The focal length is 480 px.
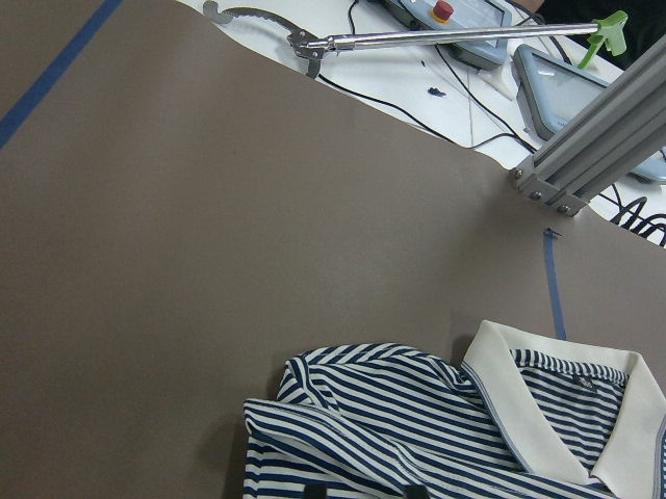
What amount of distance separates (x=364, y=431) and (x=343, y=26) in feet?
1.965

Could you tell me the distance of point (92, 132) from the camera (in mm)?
293

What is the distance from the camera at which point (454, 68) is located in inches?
29.67

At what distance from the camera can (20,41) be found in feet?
1.003

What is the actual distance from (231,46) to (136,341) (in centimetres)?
25.6

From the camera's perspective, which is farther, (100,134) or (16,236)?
(100,134)

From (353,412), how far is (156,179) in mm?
180

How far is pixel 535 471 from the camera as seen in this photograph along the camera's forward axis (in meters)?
0.288

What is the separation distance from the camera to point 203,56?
0.369m

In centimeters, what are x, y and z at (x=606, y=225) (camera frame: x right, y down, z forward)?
(27.2, -2.7, 48.2)

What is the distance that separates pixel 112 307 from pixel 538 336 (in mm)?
282

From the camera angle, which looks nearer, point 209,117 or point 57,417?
point 57,417

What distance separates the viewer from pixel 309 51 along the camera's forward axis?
1.893 ft

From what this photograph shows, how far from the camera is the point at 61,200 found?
26.3 centimetres

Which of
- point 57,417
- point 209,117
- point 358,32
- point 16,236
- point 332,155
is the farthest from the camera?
point 358,32

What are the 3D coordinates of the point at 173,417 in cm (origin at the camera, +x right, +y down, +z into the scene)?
(-7.6, 7.9, 23.0)

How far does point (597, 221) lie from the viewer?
0.479 metres

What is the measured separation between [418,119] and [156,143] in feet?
1.363

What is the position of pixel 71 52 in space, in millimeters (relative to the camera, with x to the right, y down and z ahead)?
(-173, -132, 318)

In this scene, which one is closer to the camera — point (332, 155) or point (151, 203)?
point (151, 203)

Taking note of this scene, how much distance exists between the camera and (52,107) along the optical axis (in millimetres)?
290

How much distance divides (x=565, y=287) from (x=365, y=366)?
22.1cm

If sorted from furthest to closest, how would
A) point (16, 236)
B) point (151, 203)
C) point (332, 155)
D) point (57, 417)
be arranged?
1. point (332, 155)
2. point (151, 203)
3. point (16, 236)
4. point (57, 417)
